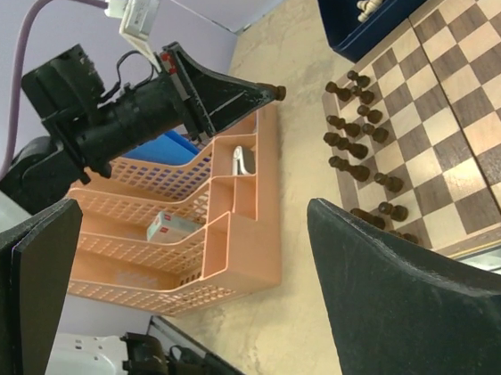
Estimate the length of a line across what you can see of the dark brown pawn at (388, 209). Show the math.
Actual span ≈ 2.9 cm
Edge pixels: (378, 206), (407, 216)
Apparent span = sqrt((407 - 378)^2 + (216 - 206)^2) = 31 px
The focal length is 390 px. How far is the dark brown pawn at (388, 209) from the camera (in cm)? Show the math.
Depth = focal length * actual span / apparent span = 390 * 2.9 / 31 = 36.5 cm
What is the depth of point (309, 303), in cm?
46.6
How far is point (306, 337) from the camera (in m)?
0.454
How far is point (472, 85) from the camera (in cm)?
34.6
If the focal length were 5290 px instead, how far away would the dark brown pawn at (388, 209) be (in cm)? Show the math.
Depth = focal length * actual span / apparent span = 5290 * 2.9 / 31 = 494.9 cm
